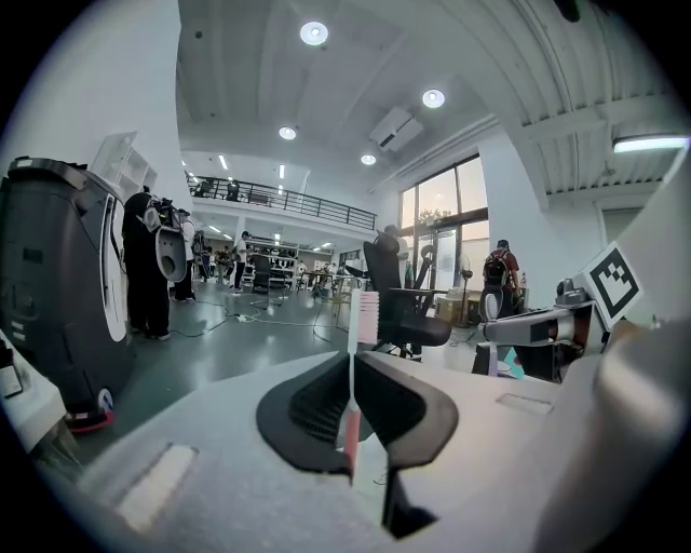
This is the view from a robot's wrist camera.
I'd like to know the distance between the surface at [261, 364] and the surface at [458, 342]. Report lengths in metres.
2.31
distance camera the surface at [261, 364]
Report lengths in metres.
1.08
Length of the straight line joining the surface at [395, 213] and the surface at [353, 185]? Report lengths in metres.
2.13
Depth estimate for the surface at [305, 176], please. Report lengths in metres.
5.82
